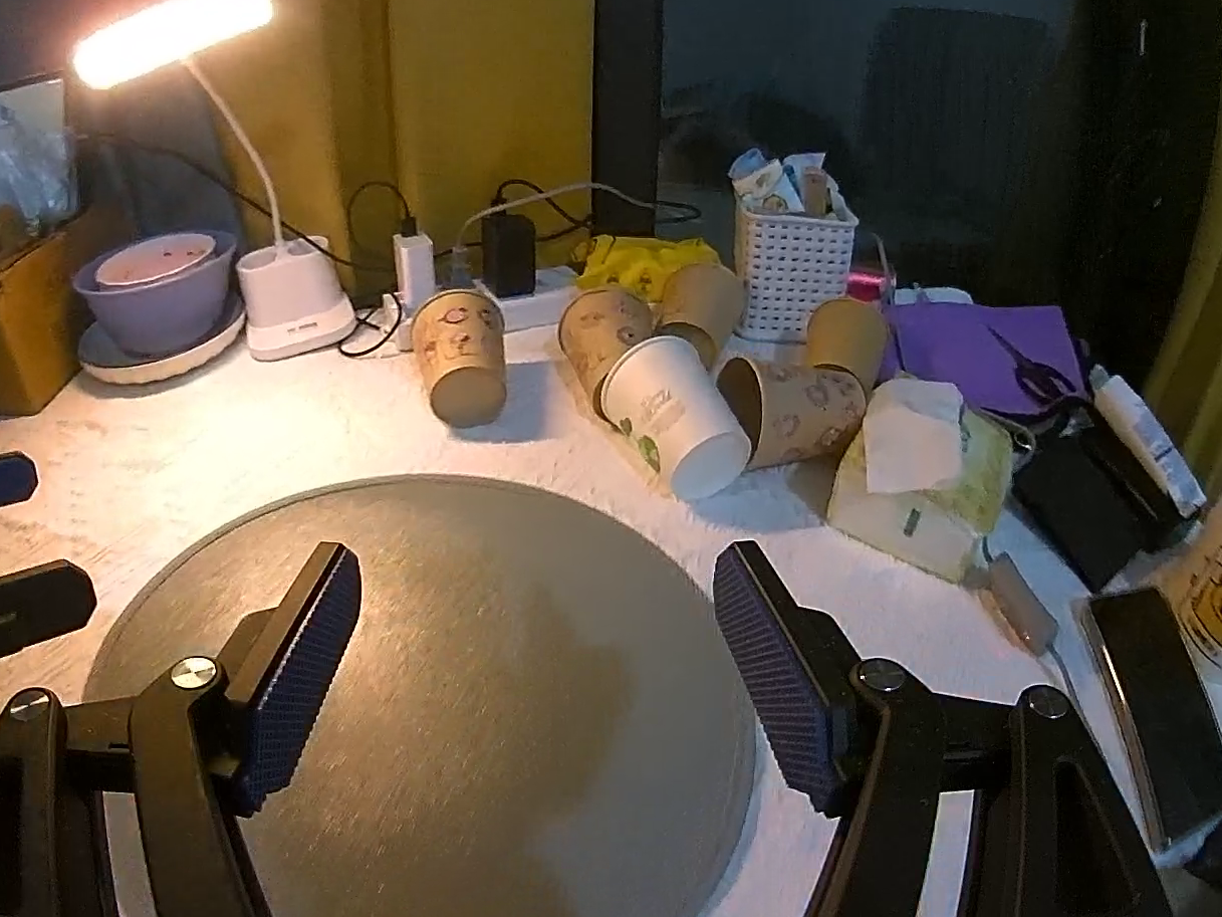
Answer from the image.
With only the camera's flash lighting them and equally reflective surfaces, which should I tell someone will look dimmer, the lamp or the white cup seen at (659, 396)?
the lamp
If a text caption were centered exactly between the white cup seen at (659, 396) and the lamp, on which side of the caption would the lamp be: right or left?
left
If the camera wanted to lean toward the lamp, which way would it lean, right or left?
left
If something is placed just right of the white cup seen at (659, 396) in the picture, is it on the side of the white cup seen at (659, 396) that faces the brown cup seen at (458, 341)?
no
